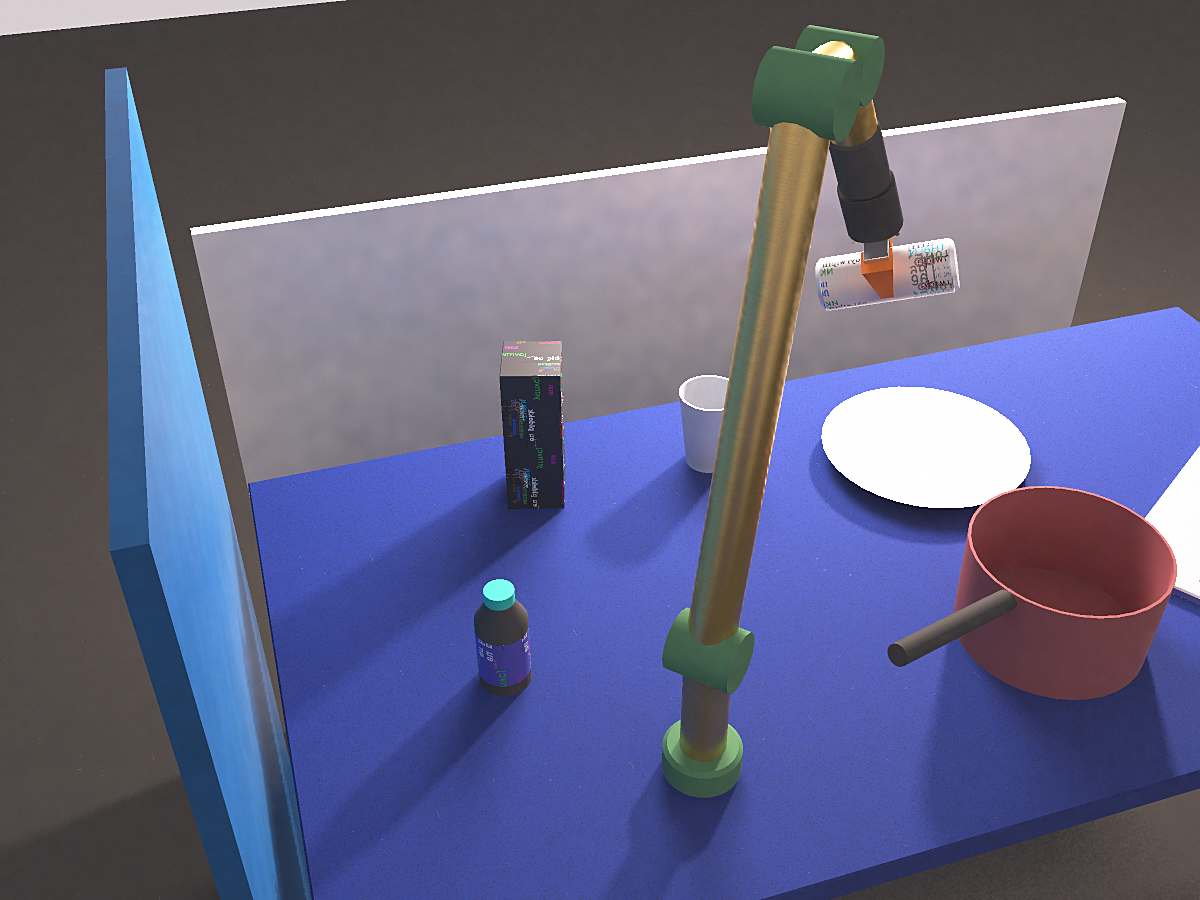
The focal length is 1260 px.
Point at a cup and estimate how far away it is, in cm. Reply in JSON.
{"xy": [702, 420], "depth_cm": 149.5}
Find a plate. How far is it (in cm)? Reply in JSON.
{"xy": [925, 447], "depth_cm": 158.3}
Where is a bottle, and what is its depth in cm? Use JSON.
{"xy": [502, 641], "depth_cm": 121.5}
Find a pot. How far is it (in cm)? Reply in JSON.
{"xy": [1061, 573], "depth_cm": 139.4}
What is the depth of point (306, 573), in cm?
141.0
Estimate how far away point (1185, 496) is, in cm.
148.8
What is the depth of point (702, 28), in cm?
502.3
